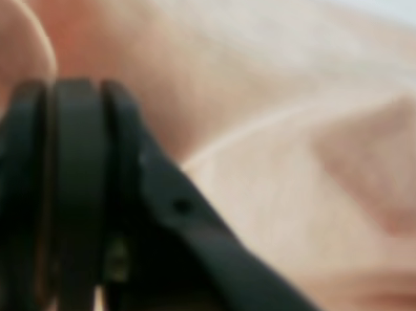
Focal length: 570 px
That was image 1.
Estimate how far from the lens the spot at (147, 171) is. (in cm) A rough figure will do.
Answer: About 9 cm
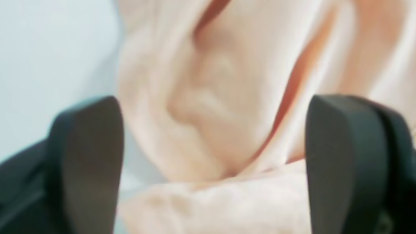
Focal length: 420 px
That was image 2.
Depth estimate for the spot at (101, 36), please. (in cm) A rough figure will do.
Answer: About 22 cm
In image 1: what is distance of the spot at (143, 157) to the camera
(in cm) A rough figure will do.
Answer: About 10 cm
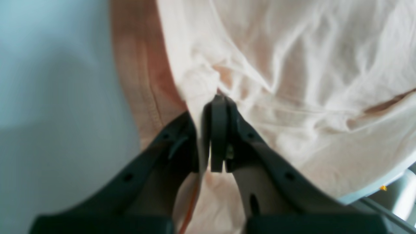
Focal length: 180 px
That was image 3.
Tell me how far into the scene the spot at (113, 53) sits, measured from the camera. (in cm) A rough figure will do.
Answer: About 11 cm
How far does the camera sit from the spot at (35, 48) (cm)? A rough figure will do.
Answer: About 10 cm
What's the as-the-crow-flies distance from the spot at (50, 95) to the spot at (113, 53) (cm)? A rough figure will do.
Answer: About 5 cm
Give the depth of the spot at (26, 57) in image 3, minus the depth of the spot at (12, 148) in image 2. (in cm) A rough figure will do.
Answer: -14 cm
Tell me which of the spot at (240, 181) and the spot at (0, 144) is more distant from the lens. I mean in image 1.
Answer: The spot at (240, 181)
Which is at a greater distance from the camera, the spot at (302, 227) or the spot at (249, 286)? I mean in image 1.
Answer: The spot at (302, 227)
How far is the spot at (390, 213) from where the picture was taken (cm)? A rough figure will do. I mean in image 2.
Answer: About 8 cm
